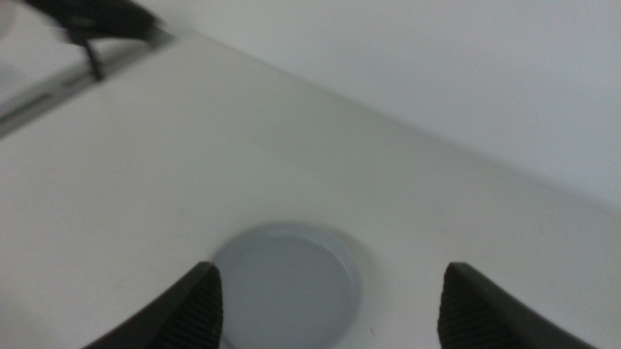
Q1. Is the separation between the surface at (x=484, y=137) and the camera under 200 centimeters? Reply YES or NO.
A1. YES

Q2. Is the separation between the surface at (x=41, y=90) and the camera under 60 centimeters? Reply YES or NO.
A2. NO

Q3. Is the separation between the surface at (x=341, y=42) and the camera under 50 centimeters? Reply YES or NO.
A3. NO

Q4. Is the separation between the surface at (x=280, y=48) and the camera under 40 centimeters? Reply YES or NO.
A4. NO

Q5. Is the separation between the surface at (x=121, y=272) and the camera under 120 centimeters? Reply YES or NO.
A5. YES

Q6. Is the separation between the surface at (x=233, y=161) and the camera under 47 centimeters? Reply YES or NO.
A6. NO

